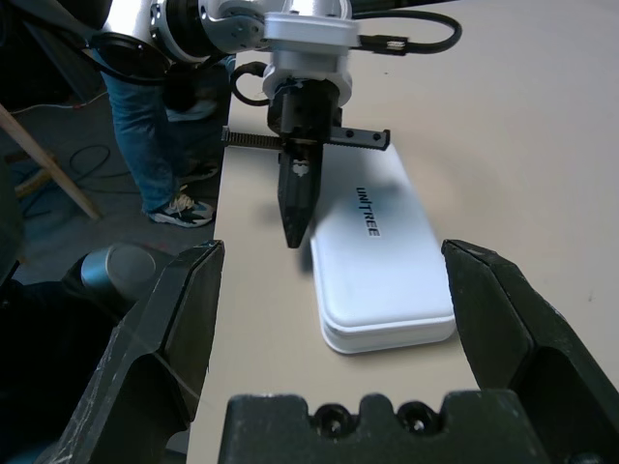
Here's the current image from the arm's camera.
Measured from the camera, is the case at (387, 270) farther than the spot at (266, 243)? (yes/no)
No.
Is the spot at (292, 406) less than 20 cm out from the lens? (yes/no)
Yes.
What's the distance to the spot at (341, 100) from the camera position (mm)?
268 mm.
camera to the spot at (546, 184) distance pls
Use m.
0.303 m.
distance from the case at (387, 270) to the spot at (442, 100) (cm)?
25.9 cm.
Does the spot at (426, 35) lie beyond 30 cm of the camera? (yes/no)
Yes.
